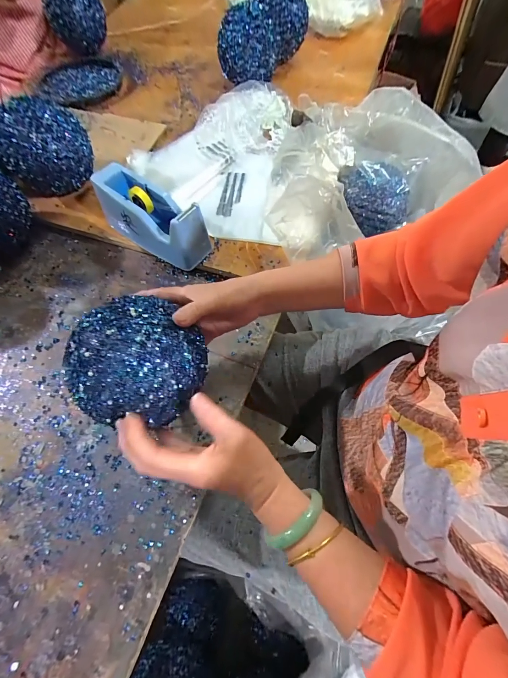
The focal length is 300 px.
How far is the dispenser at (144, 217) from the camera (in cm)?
51.7
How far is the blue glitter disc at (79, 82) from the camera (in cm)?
81.2
